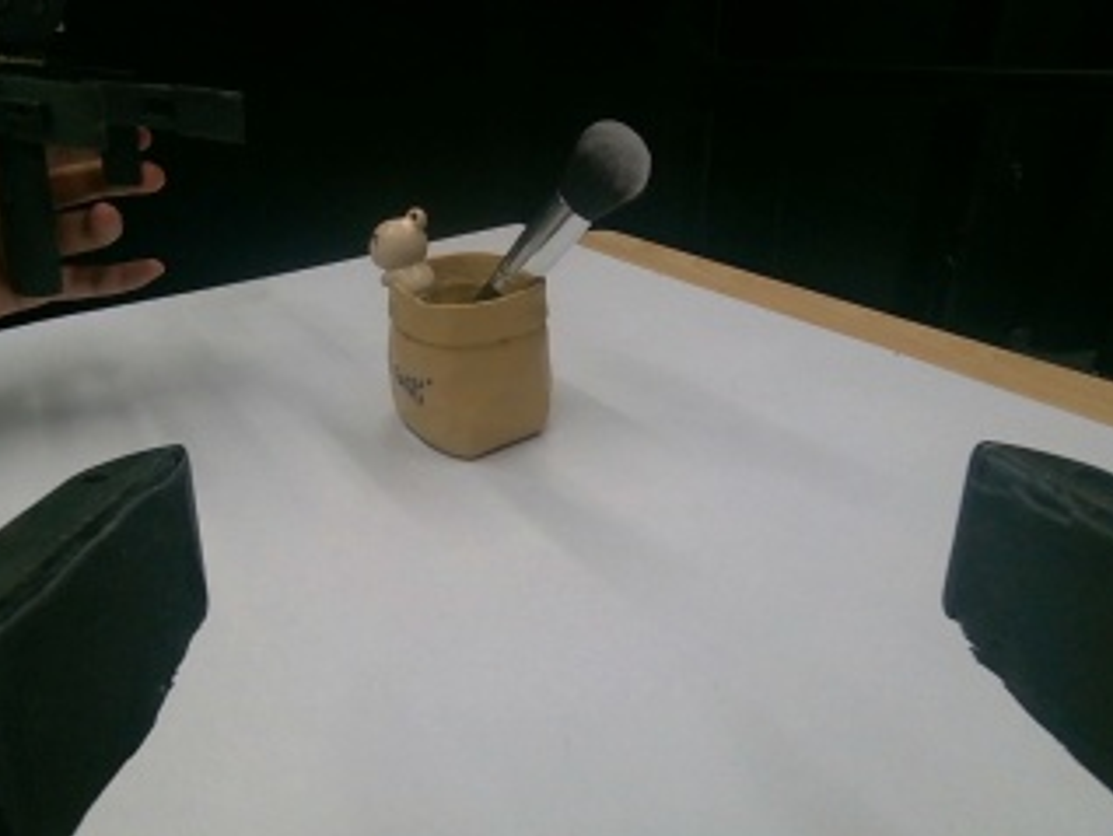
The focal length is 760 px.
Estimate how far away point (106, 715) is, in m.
0.070
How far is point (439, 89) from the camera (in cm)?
94.0
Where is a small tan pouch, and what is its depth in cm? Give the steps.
Location: (470, 348)
Endpoints: (389, 361), (546, 349)
Apparent size = sqrt((546 - 389)**2 + (361 - 349)**2) = 157 px
Real size ~ 7.4 cm
Distance from the camera = focal length * real size / apparent size = 760 * 7.4 / 157 = 35.8 cm
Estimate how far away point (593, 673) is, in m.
0.243
